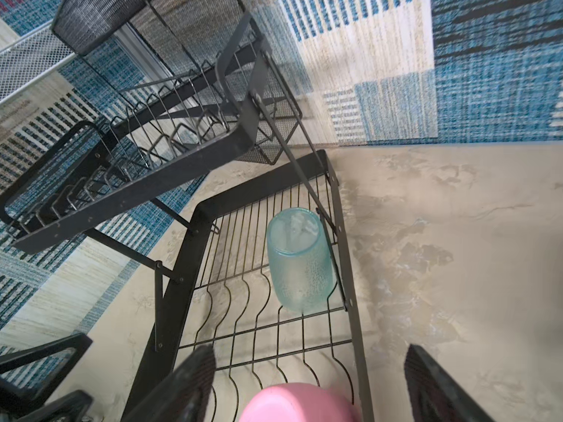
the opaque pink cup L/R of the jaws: Left
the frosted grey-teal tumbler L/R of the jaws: Left
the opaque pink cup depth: 17.3 centimeters
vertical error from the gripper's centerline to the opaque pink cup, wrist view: Down 10.0 centimeters
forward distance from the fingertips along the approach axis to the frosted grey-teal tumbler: 16.5 centimeters
